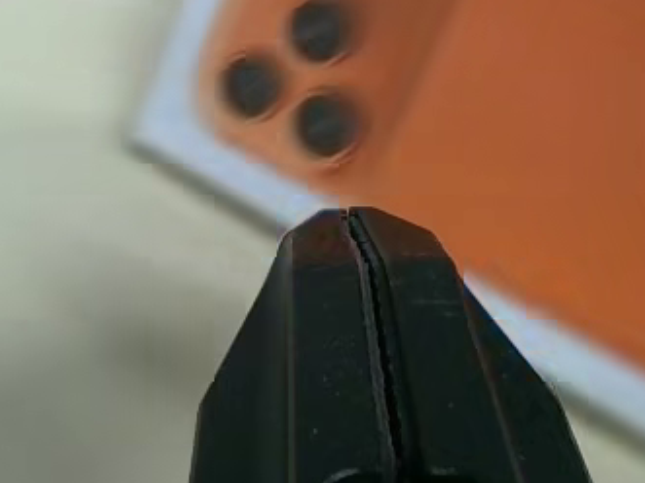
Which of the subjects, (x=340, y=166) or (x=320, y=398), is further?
(x=340, y=166)

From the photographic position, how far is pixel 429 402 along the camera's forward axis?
63mm

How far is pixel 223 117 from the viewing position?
0.176 metres

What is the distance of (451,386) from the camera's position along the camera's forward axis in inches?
2.56

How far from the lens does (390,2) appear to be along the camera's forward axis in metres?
0.159

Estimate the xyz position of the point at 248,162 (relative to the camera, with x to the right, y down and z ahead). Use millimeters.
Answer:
(-17, -18, 176)

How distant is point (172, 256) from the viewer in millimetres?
170

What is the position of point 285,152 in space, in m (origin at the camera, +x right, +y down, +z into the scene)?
(-0.008, -0.020, 0.173)

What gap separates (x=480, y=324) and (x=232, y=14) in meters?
0.120

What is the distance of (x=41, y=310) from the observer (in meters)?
0.151

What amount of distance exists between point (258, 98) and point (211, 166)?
0.79 inches

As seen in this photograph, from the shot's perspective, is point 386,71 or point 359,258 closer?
point 359,258

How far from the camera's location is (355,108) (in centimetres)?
16.6

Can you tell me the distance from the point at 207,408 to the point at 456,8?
0.373 ft

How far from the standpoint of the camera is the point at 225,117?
0.577 ft

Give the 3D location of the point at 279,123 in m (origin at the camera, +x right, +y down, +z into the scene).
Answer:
(-0.010, -0.027, 0.172)

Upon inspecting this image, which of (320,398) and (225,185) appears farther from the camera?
(225,185)

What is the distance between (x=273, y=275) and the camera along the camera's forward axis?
7.9 cm

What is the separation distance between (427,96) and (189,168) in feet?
0.201

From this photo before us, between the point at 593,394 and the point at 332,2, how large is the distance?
0.098 m

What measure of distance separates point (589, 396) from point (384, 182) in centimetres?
6.0
